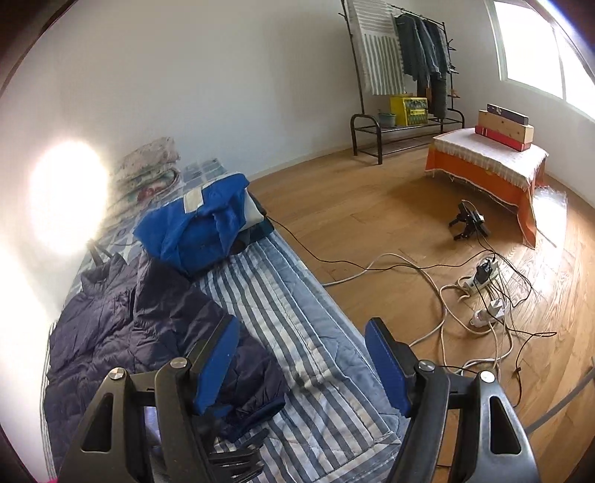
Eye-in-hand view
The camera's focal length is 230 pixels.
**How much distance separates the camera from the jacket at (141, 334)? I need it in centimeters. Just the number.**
35.4

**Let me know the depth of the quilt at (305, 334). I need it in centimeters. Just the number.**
35.3

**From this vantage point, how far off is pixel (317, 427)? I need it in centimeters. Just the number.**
24.4

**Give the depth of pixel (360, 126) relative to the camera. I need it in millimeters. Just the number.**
1674

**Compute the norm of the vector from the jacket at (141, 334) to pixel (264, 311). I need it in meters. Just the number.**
0.261

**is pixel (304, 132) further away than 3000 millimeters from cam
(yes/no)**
No.

